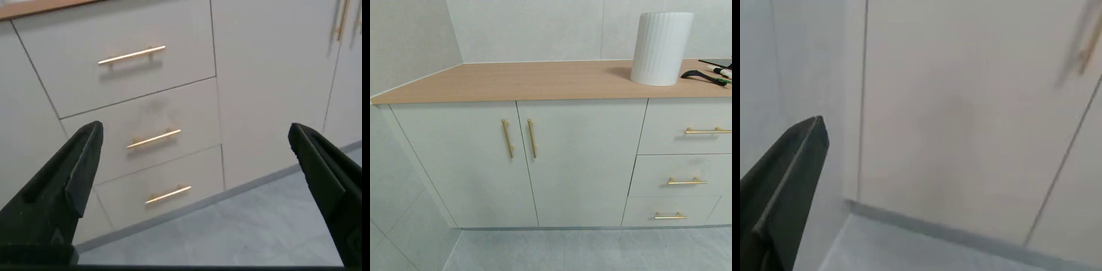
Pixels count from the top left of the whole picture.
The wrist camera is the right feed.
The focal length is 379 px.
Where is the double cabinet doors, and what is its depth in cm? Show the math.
Position in the image: (1037, 105)
Edge pixels: (866, 76), (1094, 88)
Apparent size = √((1094 - 866)² + (88 - 76)²) = 228 px
Actual size ≈ 40.4 cm
Depth = focal length × actual size / apparent size = 379 × 40.4 / 228 = 67.2 cm
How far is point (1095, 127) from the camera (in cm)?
67.4
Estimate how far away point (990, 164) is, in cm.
76.7
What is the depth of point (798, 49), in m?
0.519
